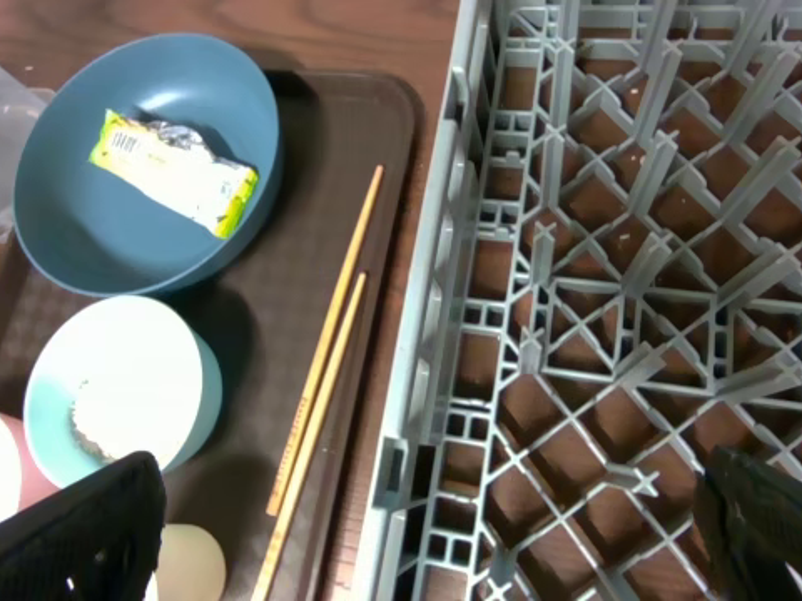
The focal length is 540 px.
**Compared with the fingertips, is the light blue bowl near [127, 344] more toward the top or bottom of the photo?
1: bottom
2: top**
2

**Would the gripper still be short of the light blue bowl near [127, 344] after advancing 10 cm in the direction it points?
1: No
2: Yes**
2

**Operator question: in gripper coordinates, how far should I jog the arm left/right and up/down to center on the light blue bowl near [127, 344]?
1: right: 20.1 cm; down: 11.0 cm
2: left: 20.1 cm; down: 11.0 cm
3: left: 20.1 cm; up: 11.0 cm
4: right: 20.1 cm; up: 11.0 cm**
2

